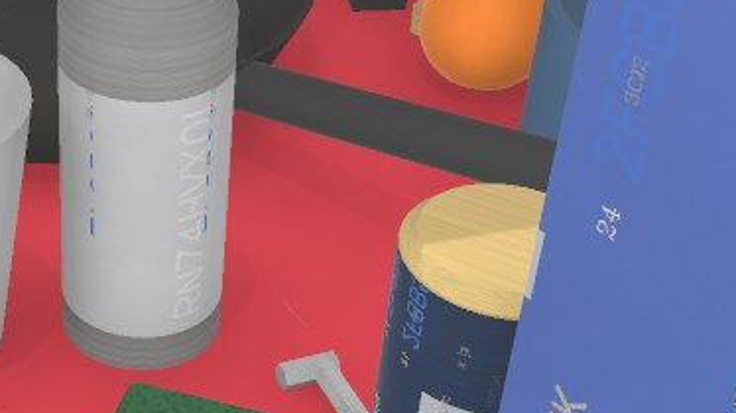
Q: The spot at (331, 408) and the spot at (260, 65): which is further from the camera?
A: The spot at (260, 65)
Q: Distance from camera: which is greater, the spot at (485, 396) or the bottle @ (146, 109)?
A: The bottle @ (146, 109)
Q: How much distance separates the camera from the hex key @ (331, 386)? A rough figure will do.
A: 49 centimeters
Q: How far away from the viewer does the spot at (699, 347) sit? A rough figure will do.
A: 27 centimeters
